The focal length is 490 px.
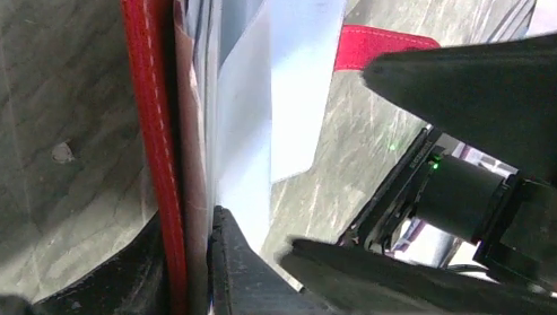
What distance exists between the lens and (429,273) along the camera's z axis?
0.112 metres

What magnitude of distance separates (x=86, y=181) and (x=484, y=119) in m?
0.128

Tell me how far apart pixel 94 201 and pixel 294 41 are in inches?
3.40

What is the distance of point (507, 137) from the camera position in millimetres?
172

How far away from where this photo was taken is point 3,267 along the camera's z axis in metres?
0.123

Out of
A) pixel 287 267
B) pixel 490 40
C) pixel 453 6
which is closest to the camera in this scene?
pixel 287 267

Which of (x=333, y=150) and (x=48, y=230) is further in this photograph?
(x=333, y=150)

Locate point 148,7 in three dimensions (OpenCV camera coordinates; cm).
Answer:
(-2.1, -2.5, 7.8)

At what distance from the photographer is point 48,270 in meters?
0.137

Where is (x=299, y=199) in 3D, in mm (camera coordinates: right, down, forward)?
(11, 23, 271)

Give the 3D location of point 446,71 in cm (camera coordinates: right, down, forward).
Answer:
(5.2, -2.7, 15.9)

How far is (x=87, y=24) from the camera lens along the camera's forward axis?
0.117m

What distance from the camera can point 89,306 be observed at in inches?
2.79

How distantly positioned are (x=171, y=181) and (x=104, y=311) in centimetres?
3.0

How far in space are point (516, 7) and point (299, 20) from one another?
451 millimetres

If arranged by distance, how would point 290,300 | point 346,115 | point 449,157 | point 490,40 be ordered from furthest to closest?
point 490,40
point 449,157
point 346,115
point 290,300

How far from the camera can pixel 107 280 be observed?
8.4cm

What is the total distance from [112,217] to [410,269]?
3.60 inches

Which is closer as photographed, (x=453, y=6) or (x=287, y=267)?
(x=287, y=267)

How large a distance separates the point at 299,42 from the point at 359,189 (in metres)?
0.192

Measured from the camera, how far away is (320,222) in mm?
313

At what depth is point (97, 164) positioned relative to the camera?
138mm
